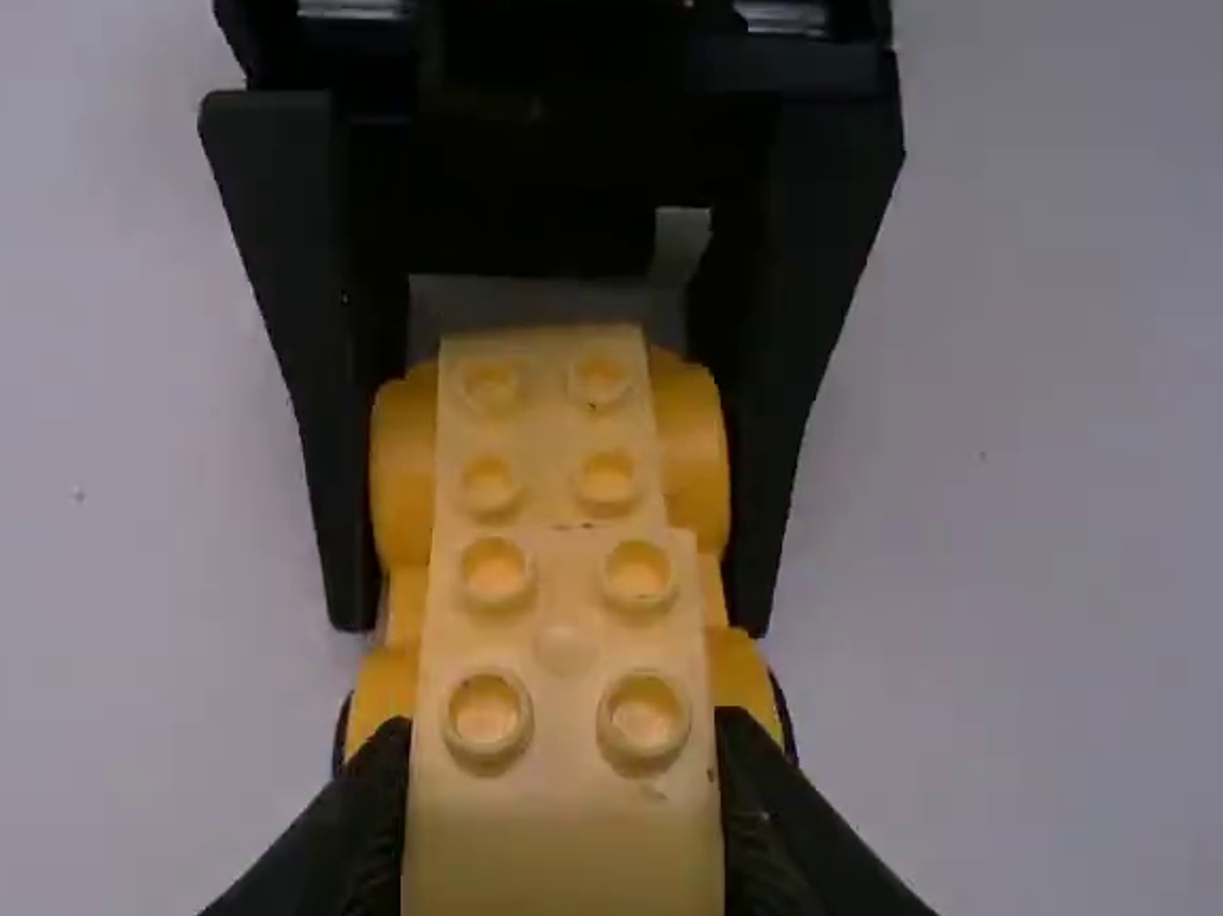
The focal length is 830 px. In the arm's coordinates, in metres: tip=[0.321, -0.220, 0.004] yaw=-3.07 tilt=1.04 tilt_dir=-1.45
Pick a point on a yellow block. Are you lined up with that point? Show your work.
Yellow block: pixel (566, 844)
Going straight down, the gripper lands at: (567, 760)
Offset right in the picture ≈ 0.000 m
Offset up in the picture ≈ -0.010 m
Picture right, in the arm's axes = (cos(yaw), sin(yaw)) = (cos(-3.07), sin(-3.07)) = (-0.997, -0.072)
Picture up, in the arm's axes = (-sin(yaw), cos(yaw)) = (0.072, -0.997)
Move = offset right × picture right + offset up × picture up = 0.000 × (-0.997, -0.072) + (-0.010) × (0.072, -0.997) = (-0.001, 0.010) m
Target = tip + move = (0.321, -0.220) + (-0.001, 0.010) = (0.320, -0.210) m
Length of the move = √((-0.001)² + 0.010²) = 0.010 m
Lined up (within 0.02 m)? 0.010 < 0.02, so yes
